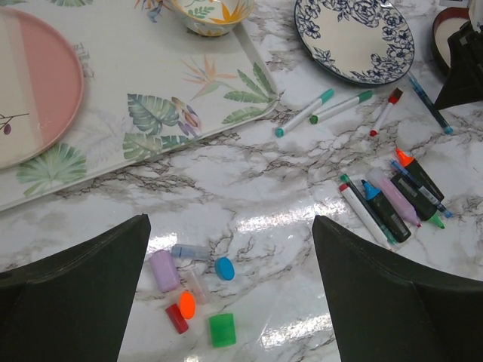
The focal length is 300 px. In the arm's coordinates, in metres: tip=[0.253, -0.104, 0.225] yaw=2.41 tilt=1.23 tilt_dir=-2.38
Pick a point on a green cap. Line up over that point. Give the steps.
Green cap: pixel (222, 323)
Spot straight below the gripper: (199, 260)
Offset right in the picture ≈ 0.026 m
Offset up in the picture ≈ -0.067 m
Picture right, in the arm's axes = (cos(yaw), sin(yaw)) = (cos(2.41), sin(2.41)) = (-0.744, 0.668)
Picture up, in the arm's axes = (-sin(yaw), cos(yaw)) = (-0.668, -0.744)
Move = offset right × picture right + offset up × picture up = 0.026 × (-0.744, 0.668) + (-0.067) × (-0.668, -0.744) = (0.025, 0.067) m
New position = tip + move = (0.253, -0.104) + (0.025, 0.067) = (0.278, -0.037) m
Length of the move = √(0.025² + 0.067²) = 0.072 m
Lined up to begin with (within 0.02 m)? 0.072 ≥ 0.02, so no
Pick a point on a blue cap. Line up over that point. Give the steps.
Blue cap: pixel (223, 267)
Spot straight below the gripper: (199, 260)
Offset right in the picture ≈ 0.024 m
Offset up in the picture ≈ -0.010 m
Picture right, in the arm's axes = (cos(yaw), sin(yaw)) = (cos(2.41), sin(2.41)) = (-0.744, 0.668)
Picture up, in the arm's axes = (-sin(yaw), cos(yaw)) = (-0.668, -0.744)
Move = offset right × picture right + offset up × picture up = 0.024 × (-0.744, 0.668) + (-0.010) × (-0.668, -0.744) = (-0.011, 0.023) m
New position = tip + move = (0.253, -0.104) + (-0.011, 0.023) = (0.242, -0.081) m
Length of the move = √((-0.011)² + 0.023²) = 0.025 m
Lined up to begin with (within 0.02 m)? 0.025 ≥ 0.02, so no
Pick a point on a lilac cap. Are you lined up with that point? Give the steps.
Lilac cap: pixel (167, 275)
Spot straight below the gripper: (199, 260)
Offset right in the picture ≈ -0.035 m
Offset up in the picture ≈ -0.018 m
Picture right, in the arm's axes = (cos(yaw), sin(yaw)) = (cos(2.41), sin(2.41)) = (-0.744, 0.668)
Picture up, in the arm's axes = (-sin(yaw), cos(yaw)) = (-0.668, -0.744)
Move = offset right × picture right + offset up × picture up = -0.035 × (-0.744, 0.668) + (-0.018) × (-0.668, -0.744) = (0.038, -0.010) m
New position = tip + move = (0.253, -0.104) + (0.038, -0.010) = (0.291, -0.114) m
Length of the move = √(0.038² + (-0.010)²) = 0.039 m
Lined up (within 0.02 m)? 0.039 ≥ 0.02, so no
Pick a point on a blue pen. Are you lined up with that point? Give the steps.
Blue pen: pixel (396, 165)
Spot straight below the gripper: (199, 260)
Offset right in the picture ≈ 0.278 m
Offset up in the picture ≈ 0.138 m
Picture right, in the arm's axes = (cos(yaw), sin(yaw)) = (cos(2.41), sin(2.41)) = (-0.744, 0.668)
Picture up, in the arm's axes = (-sin(yaw), cos(yaw)) = (-0.668, -0.744)
Move = offset right × picture right + offset up × picture up = 0.278 × (-0.744, 0.668) + 0.138 × (-0.668, -0.744) = (-0.299, 0.083) m
New position = tip + move = (0.253, -0.104) + (-0.299, 0.083) = (-0.046, -0.021) m
Length of the move = √((-0.299)² + 0.083²) = 0.310 m
Lined up (within 0.02 m)? 0.310 ≥ 0.02, so no
